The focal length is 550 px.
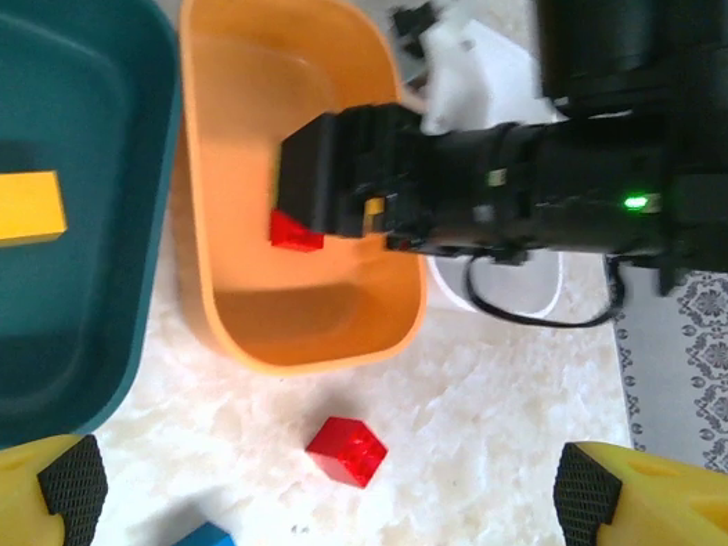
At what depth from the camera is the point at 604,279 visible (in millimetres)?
648

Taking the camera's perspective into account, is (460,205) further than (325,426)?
No

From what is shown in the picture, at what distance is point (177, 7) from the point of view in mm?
362

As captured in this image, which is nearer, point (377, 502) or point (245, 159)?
point (245, 159)

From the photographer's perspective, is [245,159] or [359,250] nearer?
[245,159]

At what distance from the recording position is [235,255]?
1.177ft

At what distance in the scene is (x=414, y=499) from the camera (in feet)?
1.404

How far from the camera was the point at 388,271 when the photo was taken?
0.396 meters

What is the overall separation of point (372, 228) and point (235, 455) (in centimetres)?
18.3

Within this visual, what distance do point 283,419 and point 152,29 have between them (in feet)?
0.832

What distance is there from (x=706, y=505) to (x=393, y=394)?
0.364 meters

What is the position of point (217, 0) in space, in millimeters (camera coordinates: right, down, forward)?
(-90, -168, 326)

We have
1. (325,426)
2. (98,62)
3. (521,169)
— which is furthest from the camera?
(325,426)

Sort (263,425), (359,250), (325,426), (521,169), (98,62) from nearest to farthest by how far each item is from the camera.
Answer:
(521,169)
(98,62)
(263,425)
(325,426)
(359,250)

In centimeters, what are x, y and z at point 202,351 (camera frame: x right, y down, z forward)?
(-10.2, 5.0, 34.0)

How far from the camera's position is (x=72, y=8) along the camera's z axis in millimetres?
286

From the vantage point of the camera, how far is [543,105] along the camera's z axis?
1.681 ft

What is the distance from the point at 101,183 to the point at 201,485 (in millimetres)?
192

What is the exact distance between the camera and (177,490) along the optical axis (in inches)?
12.51

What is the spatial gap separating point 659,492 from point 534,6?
18.8cm

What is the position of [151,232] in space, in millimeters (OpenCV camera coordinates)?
(-106, -20, 265)

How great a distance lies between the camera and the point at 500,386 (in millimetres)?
509

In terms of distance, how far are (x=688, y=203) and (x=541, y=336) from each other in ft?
1.296
